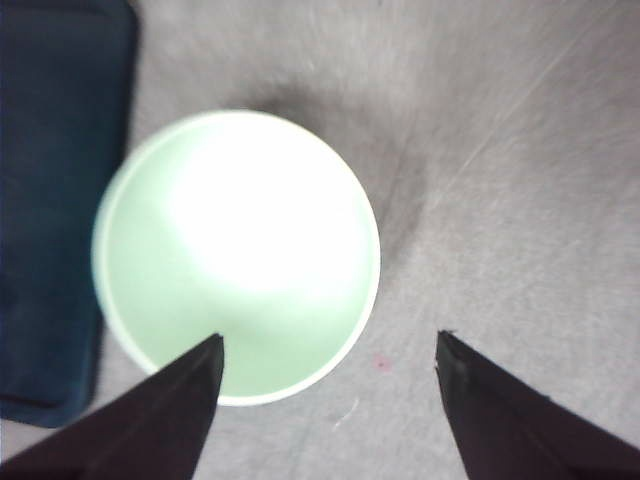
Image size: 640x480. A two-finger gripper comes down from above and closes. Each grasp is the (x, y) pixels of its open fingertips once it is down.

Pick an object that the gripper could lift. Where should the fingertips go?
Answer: [[302, 201], [337, 129]]

